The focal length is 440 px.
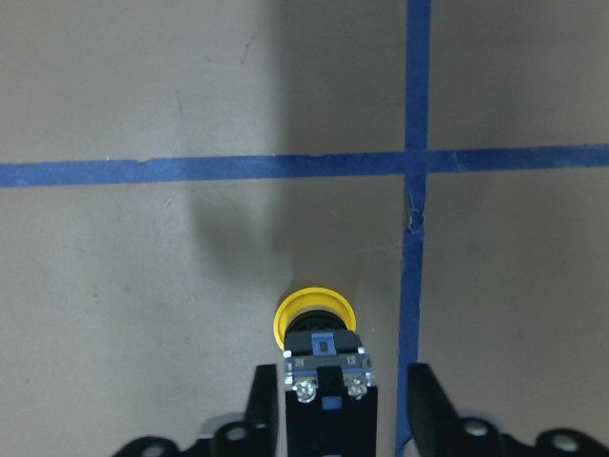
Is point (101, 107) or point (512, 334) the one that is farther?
point (512, 334)

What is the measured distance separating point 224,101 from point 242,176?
3.2 cm

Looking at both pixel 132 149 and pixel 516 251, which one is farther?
pixel 516 251

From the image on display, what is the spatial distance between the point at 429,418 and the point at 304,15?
0.505 feet

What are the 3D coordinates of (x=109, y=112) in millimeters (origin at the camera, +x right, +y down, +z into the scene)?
(-82, -49, 182)

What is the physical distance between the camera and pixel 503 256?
0.698 ft

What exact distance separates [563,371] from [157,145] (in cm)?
23.3

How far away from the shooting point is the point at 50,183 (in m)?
0.188

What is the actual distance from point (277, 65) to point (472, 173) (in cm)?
9.9

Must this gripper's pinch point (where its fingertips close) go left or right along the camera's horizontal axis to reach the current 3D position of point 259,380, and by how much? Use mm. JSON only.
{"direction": "left", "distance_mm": 28}

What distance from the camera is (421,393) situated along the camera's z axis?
13.6cm

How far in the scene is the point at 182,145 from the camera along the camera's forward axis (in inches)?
7.40

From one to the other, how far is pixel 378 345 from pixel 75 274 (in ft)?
0.481

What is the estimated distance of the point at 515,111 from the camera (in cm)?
19.5

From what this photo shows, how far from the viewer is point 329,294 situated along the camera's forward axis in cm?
20.9

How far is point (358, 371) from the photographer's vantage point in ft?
0.461

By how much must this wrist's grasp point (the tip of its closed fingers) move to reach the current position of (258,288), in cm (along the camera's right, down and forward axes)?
(-3.5, -3.0, 4.7)

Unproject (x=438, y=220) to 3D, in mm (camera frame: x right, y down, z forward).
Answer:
(61, -5, 205)

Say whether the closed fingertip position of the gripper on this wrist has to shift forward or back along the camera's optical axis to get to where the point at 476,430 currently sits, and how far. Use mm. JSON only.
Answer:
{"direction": "back", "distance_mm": 51}

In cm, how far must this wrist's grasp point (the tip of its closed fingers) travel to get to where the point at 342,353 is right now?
1.7

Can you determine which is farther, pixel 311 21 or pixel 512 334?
pixel 512 334

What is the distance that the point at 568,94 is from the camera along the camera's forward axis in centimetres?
19.5

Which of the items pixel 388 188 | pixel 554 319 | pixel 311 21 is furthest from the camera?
pixel 554 319

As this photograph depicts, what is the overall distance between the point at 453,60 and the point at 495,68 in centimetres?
1.9

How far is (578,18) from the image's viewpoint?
0.186 m

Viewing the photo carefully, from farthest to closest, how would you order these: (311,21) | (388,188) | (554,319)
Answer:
(554,319), (388,188), (311,21)

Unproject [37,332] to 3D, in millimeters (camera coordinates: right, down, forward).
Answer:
(-126, 48, 205)
